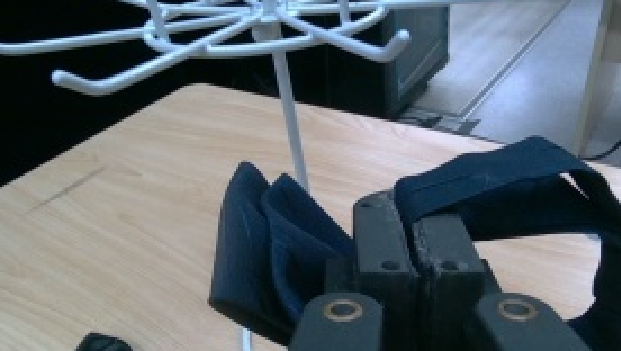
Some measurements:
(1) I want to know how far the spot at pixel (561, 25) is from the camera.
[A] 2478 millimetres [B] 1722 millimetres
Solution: A
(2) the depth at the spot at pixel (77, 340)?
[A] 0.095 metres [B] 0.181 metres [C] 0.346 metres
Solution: C
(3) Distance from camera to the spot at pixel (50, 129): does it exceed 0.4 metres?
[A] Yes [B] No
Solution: A
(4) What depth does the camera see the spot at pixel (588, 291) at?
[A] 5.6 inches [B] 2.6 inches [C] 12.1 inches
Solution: C
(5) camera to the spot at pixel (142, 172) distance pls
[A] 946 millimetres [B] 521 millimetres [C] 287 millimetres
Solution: B
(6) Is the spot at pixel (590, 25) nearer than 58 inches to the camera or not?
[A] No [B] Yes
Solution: A
